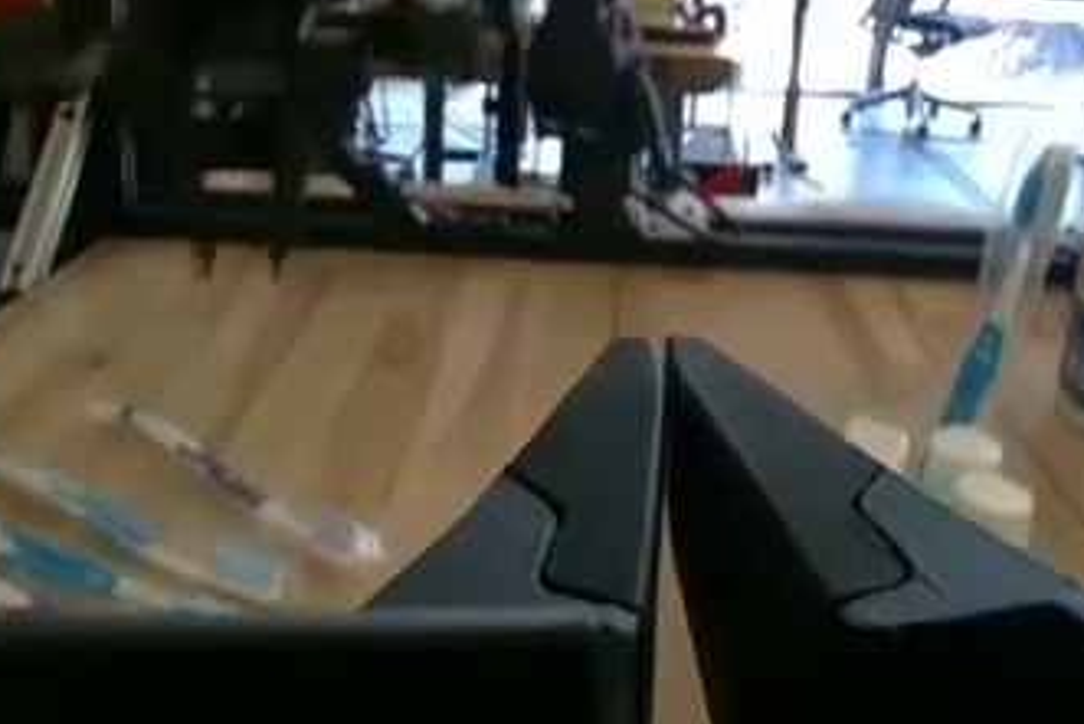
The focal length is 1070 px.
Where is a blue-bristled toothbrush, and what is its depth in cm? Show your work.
Position in the image: (1036, 208)
Edges: (966, 421), (1063, 146)
Size in pixels = √((1063 - 966)² + (421 - 146)²) = 292 px
Actual size ≈ 9.9 cm
Depth = focal length · actual size / size in pixels = 1070 · 9.9 / 292 = 36.3 cm
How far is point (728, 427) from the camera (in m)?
0.083
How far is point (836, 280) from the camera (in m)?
0.760
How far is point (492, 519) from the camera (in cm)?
6.7
